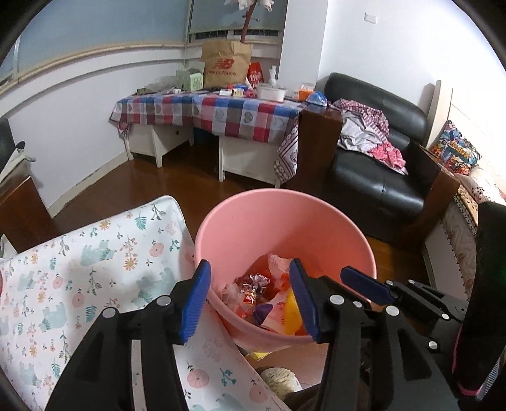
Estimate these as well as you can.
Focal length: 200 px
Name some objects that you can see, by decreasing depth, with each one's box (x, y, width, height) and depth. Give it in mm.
red snack bag: [247, 62, 17, 27]; 1253 mm
green box: [176, 61, 29, 31]; 1007 mm
brown paper bag: [201, 40, 52, 48]; 981 mm
blue plastic bag: [306, 91, 23, 16]; 918 mm
white plastic container: [257, 83, 30, 19]; 907 mm
crumpled clothing: [331, 99, 77, 76]; 901 mm
black leather sofa: [322, 73, 117, 171]; 765 mm
red snack bag: [242, 291, 14, 15]; 276 mm

